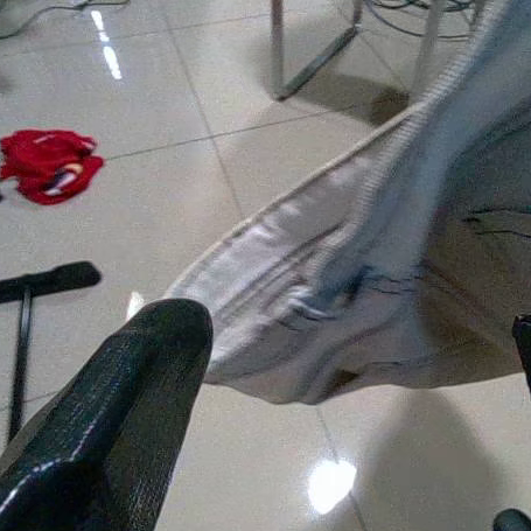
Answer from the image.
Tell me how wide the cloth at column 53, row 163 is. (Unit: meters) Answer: 0.21 meters
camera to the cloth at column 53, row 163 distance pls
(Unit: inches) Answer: 41 inches
